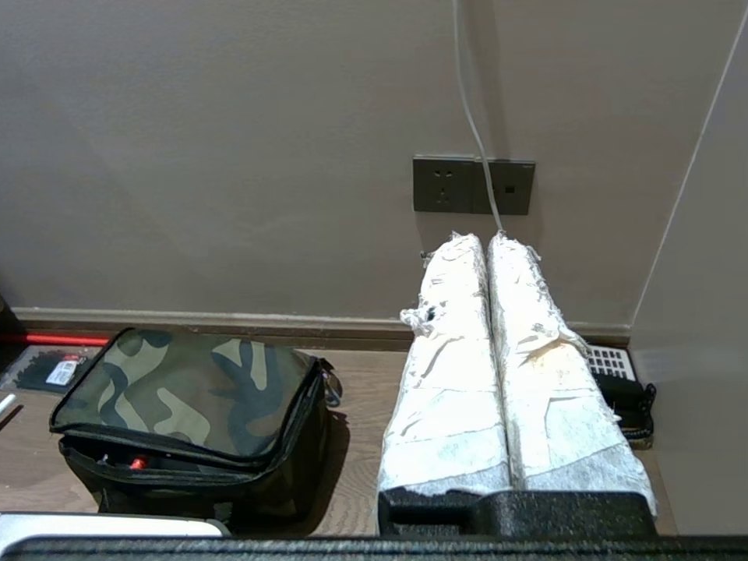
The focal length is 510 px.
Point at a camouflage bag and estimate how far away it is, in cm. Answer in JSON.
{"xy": [188, 386], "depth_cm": 70.4}
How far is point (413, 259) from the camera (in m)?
0.863
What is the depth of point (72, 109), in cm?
70.4
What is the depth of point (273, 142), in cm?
72.8
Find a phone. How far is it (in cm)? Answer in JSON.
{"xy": [622, 386], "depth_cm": 85.4}
